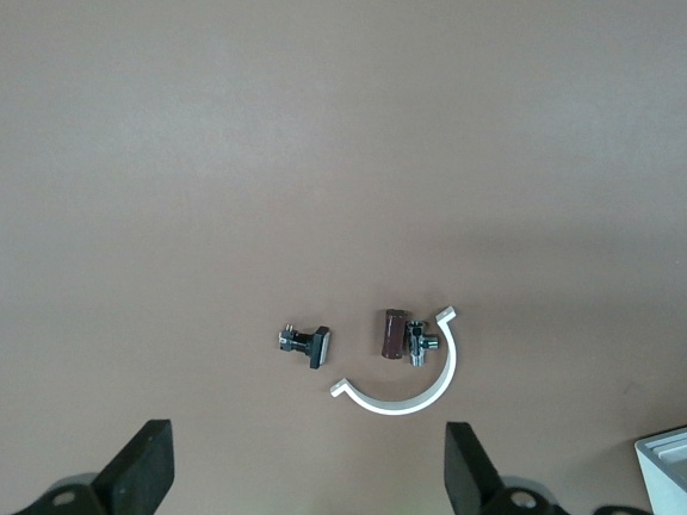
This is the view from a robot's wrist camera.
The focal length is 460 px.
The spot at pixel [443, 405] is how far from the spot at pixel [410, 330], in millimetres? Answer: 128 mm
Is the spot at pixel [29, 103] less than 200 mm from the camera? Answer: no
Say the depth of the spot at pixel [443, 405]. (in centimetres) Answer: 63.9 cm
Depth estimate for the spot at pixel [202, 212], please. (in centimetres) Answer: 60.6 cm
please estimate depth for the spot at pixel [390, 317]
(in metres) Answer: 0.599 m
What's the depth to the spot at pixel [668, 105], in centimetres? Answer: 56.4 cm
